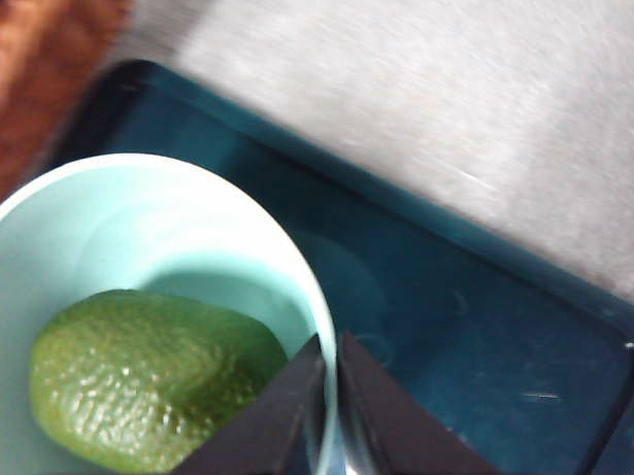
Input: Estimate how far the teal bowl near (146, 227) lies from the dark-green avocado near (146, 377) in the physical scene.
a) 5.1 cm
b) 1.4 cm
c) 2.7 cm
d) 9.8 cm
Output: a
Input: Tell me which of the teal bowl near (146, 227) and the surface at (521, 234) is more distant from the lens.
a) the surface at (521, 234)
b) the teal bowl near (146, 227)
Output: a
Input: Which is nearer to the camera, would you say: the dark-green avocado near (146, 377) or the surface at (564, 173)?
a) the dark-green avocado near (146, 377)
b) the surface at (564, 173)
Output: a
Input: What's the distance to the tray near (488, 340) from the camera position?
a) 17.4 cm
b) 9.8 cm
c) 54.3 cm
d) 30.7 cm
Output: a
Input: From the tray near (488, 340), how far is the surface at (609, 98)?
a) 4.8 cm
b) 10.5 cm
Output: b
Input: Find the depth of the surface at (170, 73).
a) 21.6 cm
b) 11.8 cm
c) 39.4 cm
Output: a
